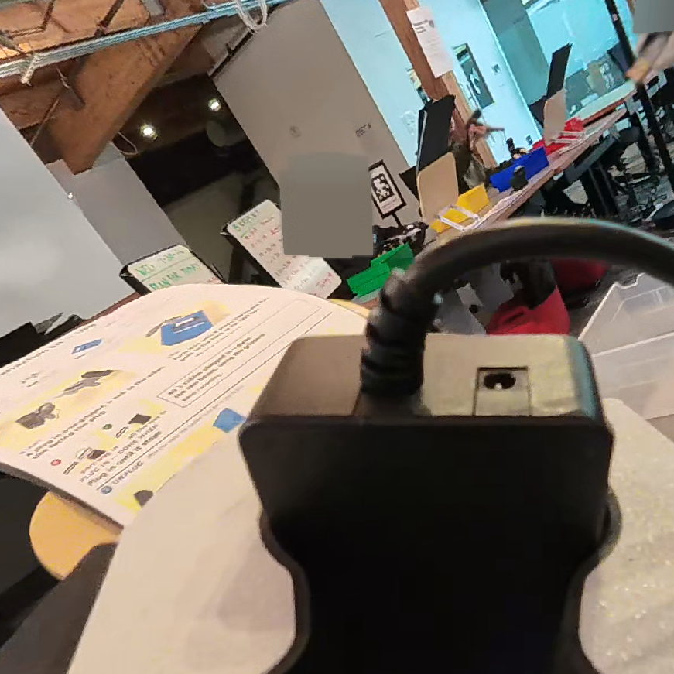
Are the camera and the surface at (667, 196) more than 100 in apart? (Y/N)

Y

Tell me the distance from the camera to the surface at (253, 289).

25.1 in

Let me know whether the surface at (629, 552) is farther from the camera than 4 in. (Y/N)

N

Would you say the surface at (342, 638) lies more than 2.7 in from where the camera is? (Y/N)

Y

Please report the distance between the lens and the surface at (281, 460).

3.2 in

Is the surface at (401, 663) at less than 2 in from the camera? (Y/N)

N

